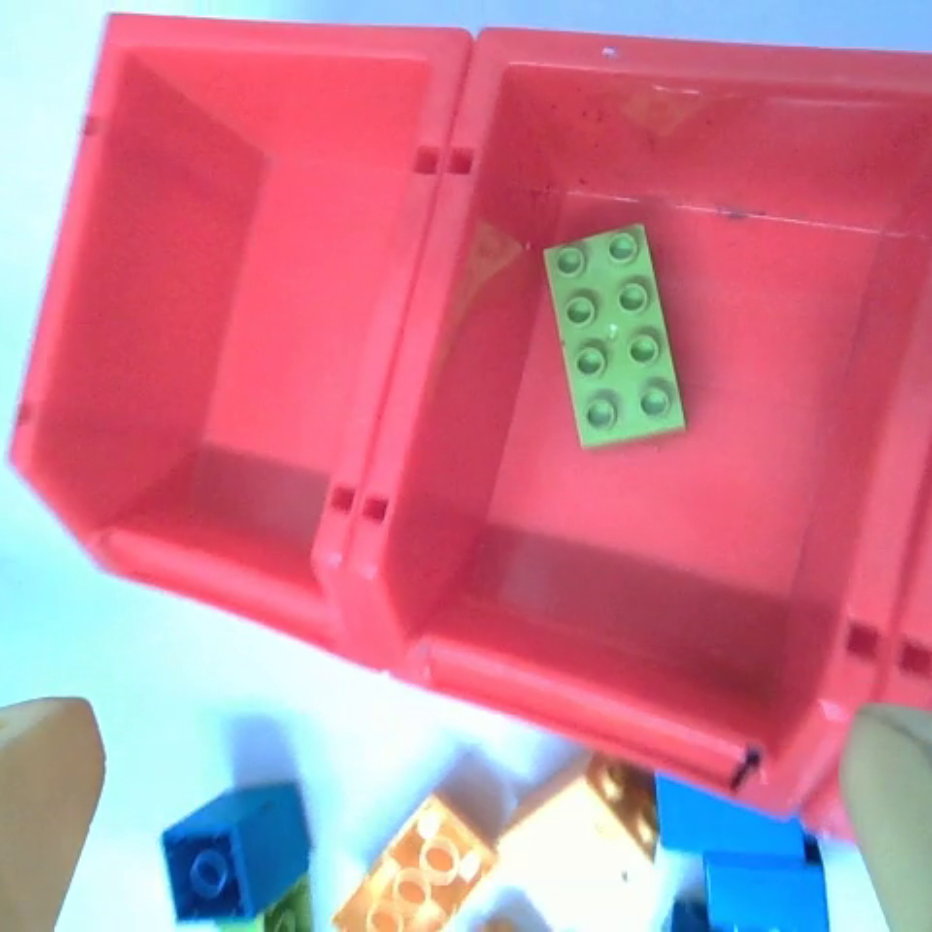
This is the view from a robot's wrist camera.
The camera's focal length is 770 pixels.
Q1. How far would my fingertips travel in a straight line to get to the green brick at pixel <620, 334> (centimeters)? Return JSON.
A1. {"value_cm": 16.1}

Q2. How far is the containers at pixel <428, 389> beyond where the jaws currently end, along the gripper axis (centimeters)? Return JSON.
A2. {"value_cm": 11.0}

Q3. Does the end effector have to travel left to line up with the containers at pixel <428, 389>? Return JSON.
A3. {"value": true}

